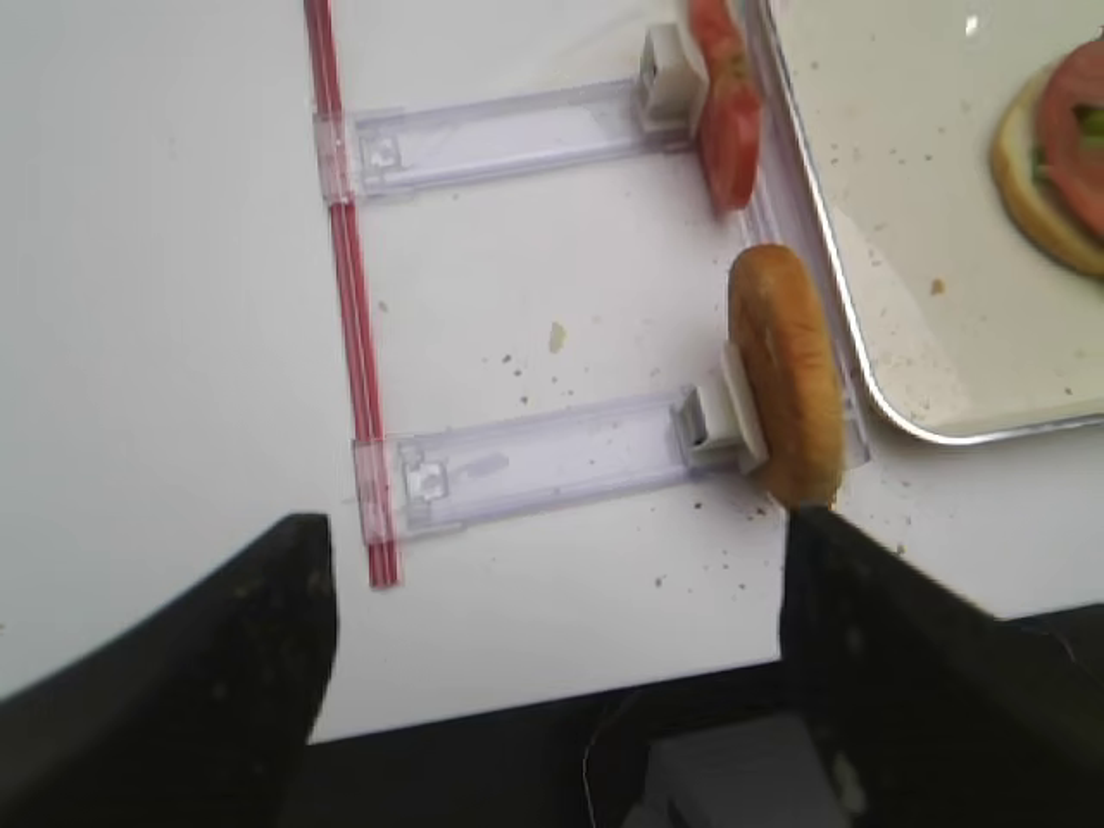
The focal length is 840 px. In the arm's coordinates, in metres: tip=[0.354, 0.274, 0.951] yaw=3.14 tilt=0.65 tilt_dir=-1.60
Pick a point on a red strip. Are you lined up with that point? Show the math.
Red strip: at (385, 547)
Spot straight below the gripper: (544, 594)
Offset right in the picture ≈ -0.058 m
Offset up in the picture ≈ 0.017 m
Picture right, in the arm's axes = (cos(yaw), sin(yaw)) = (cos(3.14), sin(3.14)) = (-1.000, 0.002)
Picture up, in the arm's axes = (-sin(yaw), cos(yaw)) = (-0.002, -1.000)
Move = offset right × picture right + offset up × picture up = -0.058 × (-1.000, 0.002) + 0.017 × (-0.002, -1.000) = (0.058, -0.017) m
Goal = tip + move = (0.354, 0.274) + (0.058, -0.017) = (0.412, 0.257) m
Distance to move = √(0.058² + (-0.017)²) = 0.060 m
Lined up (within 0.02 m)? 0.060 ≥ 0.02, so no
